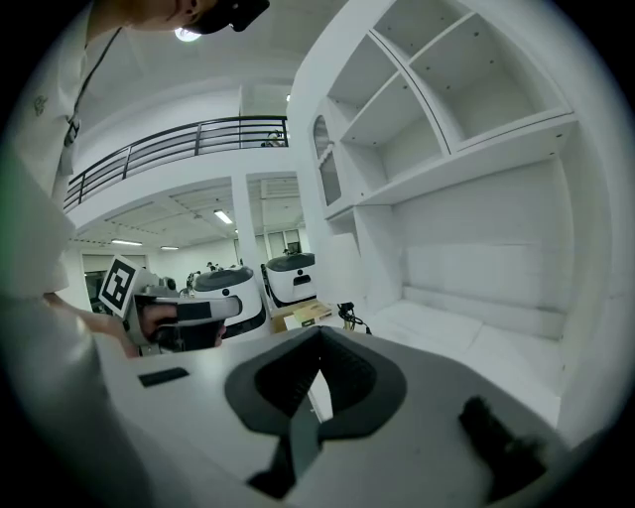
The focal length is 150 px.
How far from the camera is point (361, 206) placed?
629 millimetres

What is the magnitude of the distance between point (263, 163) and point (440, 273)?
8.518 feet

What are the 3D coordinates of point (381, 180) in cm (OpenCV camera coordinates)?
(30.7, -36.2, 67.4)

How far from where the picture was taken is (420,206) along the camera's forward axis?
570 mm

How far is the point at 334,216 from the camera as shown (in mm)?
802

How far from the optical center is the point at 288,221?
13.932ft

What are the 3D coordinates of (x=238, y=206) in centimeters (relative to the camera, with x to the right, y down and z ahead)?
(-117.7, -66.1, 196.3)

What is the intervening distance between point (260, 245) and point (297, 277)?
11.363 feet

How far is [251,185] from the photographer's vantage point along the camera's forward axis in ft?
8.718

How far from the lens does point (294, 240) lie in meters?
4.630

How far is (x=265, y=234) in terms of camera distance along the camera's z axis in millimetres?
4380

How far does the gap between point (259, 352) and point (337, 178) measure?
0.750m

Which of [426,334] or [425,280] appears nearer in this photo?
[426,334]

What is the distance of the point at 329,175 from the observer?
744 mm

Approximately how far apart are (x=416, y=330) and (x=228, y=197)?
12.603 feet

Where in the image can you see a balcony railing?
(169, 149)

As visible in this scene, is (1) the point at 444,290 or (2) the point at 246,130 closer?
(1) the point at 444,290

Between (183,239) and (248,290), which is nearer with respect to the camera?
(248,290)
